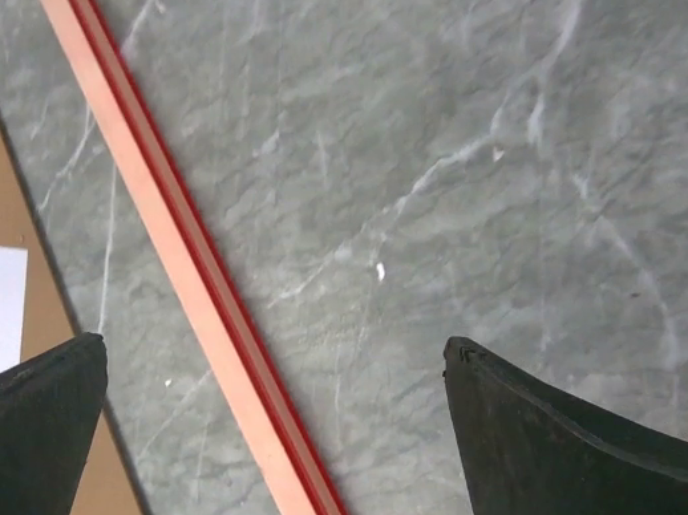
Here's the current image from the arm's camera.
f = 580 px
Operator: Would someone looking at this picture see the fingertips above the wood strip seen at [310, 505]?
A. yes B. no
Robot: A
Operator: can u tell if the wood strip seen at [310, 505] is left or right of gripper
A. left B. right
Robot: B
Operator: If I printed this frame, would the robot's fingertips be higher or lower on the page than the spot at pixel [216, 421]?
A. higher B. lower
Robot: A
